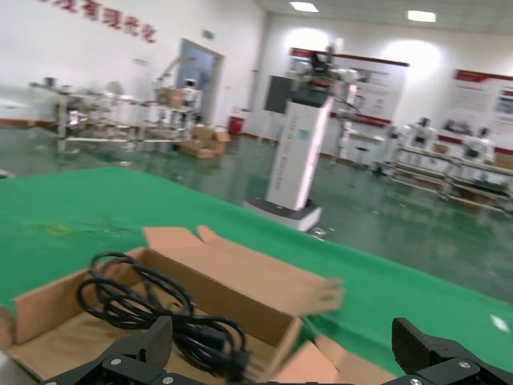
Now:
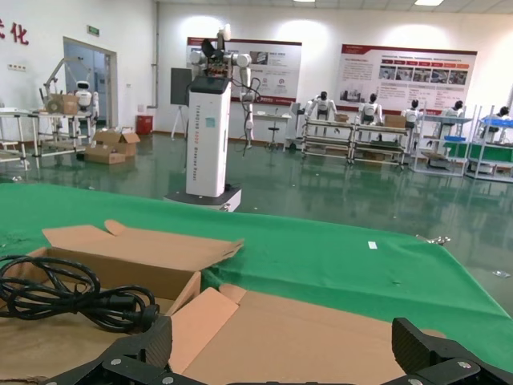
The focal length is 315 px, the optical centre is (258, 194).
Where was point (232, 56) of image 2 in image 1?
[337, 70]
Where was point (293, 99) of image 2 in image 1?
[388, 122]
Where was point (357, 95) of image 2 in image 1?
[464, 126]
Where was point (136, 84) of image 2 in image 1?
[235, 87]
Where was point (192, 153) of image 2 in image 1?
[280, 162]
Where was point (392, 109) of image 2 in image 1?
[505, 148]
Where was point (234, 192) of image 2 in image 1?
[313, 208]
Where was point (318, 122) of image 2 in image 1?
[413, 149]
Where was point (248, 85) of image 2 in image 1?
[349, 102]
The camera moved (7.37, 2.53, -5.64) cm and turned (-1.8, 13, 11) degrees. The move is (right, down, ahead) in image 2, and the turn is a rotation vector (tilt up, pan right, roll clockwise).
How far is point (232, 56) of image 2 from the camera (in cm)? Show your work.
Match in image 1: (337, 70)
Lens distortion: small
With the camera's turn undone = (337, 70) rotated by (1.8, -13, -11) degrees = (239, 55)
Disparity in x = 239 − 232 = 7 px, too small to triangulate
Estimated depth ≈ 255.6 cm
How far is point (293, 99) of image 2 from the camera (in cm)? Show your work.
Match in image 1: (388, 122)
Lens distortion: small
With the camera's turn undone = (388, 122) rotated by (1.8, -13, -11) degrees = (296, 100)
Disparity in x = 296 − 293 = 3 px, too small to triangulate
Estimated depth ≈ 639.3 cm
